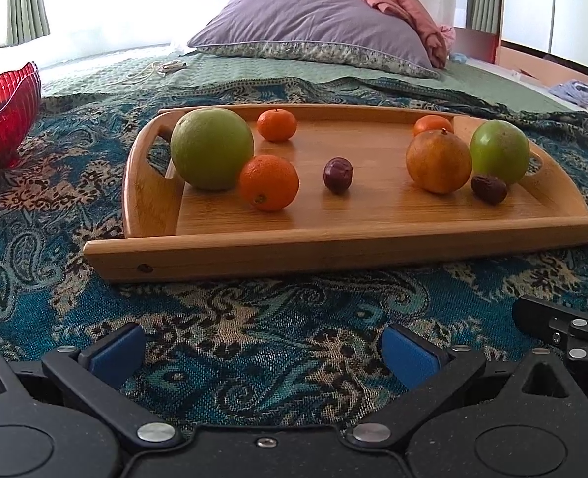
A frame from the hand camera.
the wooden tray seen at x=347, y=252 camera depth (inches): 7.4
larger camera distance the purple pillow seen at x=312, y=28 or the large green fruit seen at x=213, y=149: purple pillow
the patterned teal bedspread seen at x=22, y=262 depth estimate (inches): 7.4
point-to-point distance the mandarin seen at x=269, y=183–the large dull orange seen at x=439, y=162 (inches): 4.8
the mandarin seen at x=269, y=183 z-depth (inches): 8.4
